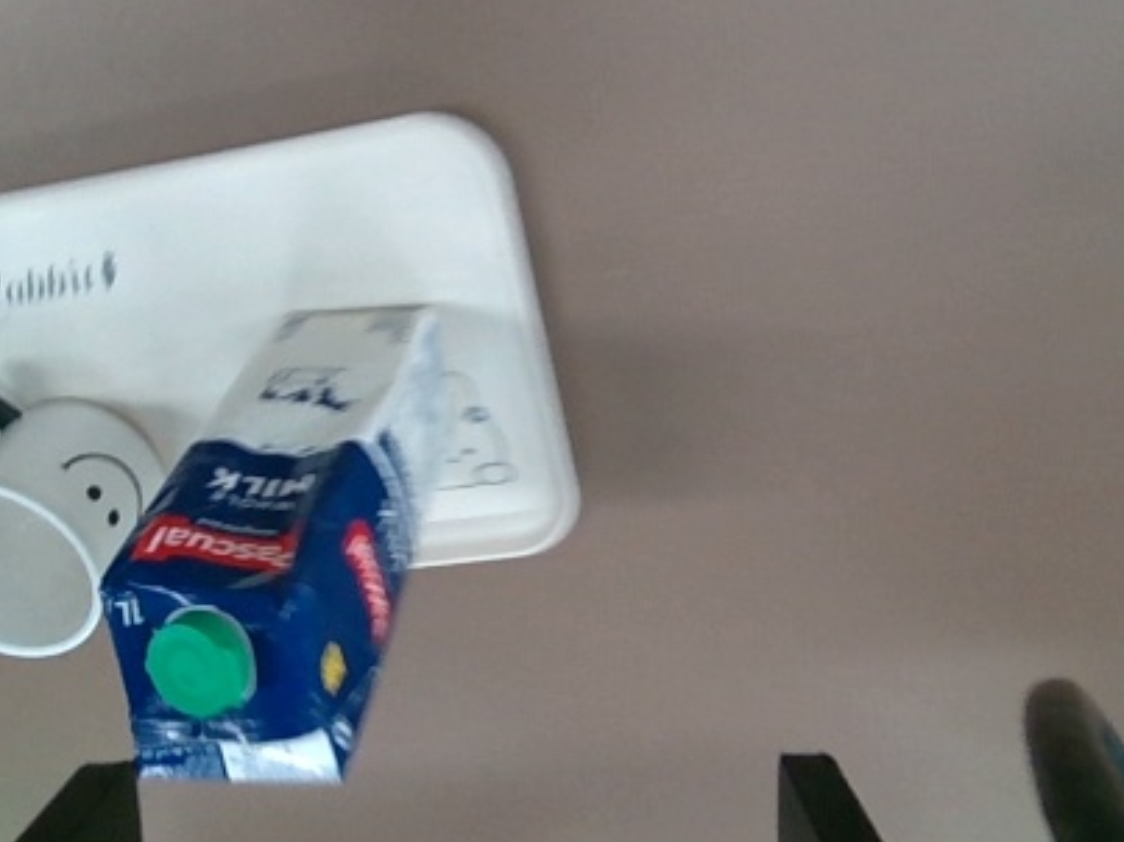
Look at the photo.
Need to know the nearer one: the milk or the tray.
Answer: I'd say the milk.
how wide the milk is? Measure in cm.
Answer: It's about 9.3 cm across.
